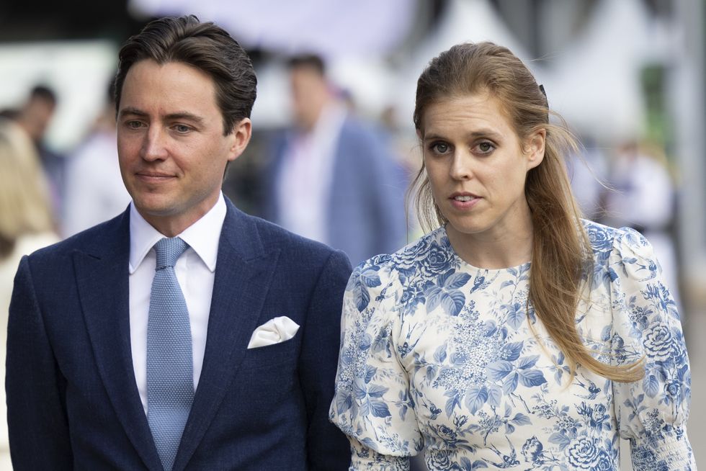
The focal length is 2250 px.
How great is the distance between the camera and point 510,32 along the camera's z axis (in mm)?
30969

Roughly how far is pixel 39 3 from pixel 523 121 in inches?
974

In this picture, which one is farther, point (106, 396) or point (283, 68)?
point (283, 68)

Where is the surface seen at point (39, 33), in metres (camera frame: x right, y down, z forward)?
(-4.05, -2.61, 29.16)

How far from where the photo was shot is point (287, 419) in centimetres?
589

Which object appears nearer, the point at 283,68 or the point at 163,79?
the point at 163,79

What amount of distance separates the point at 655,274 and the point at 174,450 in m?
1.27

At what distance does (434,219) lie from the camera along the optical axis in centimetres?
615

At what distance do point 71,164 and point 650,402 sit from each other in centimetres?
1078

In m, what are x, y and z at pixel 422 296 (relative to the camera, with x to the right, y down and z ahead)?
(0.18, 0.15, 5.68)

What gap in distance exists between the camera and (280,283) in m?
6.01

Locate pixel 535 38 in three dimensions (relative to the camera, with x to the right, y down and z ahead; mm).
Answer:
(2527, -2726, 31187)

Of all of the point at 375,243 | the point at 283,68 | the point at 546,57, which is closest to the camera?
the point at 546,57

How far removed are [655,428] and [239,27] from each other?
1723 centimetres

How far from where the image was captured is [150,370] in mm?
5645

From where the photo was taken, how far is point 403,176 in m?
18.6

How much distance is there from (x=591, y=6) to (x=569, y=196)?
25.2 m

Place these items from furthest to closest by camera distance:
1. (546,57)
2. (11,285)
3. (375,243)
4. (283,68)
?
(283,68)
(375,243)
(11,285)
(546,57)

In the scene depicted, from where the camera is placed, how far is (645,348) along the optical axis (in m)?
5.46

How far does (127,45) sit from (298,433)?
1.12 metres

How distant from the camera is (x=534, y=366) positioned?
537 cm

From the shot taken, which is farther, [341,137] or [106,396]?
[341,137]

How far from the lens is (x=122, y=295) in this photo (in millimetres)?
5836
